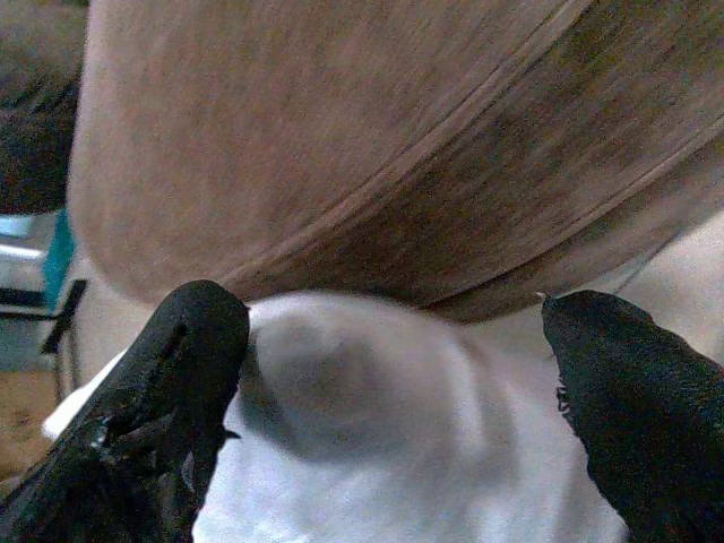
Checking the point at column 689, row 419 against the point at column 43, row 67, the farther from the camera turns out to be the point at column 43, row 67.
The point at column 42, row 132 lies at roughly 12.7 inches from the camera.
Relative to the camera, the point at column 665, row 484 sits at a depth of 2.6 inches.
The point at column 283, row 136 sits 6.0 inches from the camera.
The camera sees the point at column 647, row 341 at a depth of 3.0 inches.
